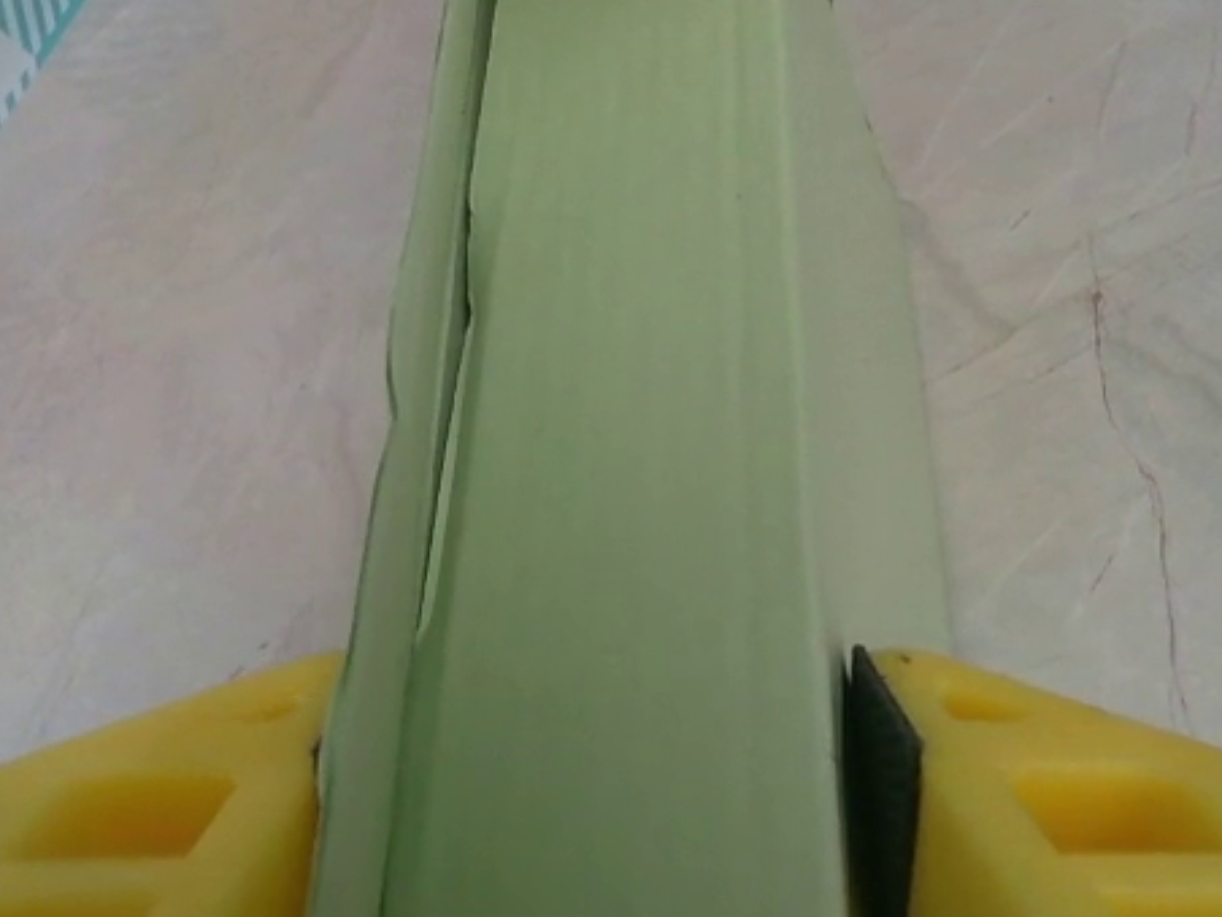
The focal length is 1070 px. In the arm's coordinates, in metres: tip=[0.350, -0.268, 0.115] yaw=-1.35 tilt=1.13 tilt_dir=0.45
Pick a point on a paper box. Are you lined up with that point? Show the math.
Paper box: pixel (655, 417)
Going straight down, the gripper lands at: (620, 713)
Offset right in the picture ≈ 0.009 m
Offset up in the picture ≈ 0.022 m
Picture right, in the arm's axes = (cos(yaw), sin(yaw)) = (cos(-1.35), sin(-1.35)) = (0.219, -0.976)
Picture up, in the arm's axes = (-sin(yaw), cos(yaw)) = (0.976, 0.219)
Move = offset right * picture right + offset up * picture up = 0.009 * (0.219, -0.976) + 0.022 * (0.976, 0.219) = (0.023, -0.004) m
Target = tip + move = (0.350, -0.268) + (0.023, -0.004) = (0.373, -0.272) m
Length of the move = sqrt(0.023^2 + (-0.004)^2) = 0.023 m
Lined up (within 0.02 m)? 0.023 >= 0.02, so no
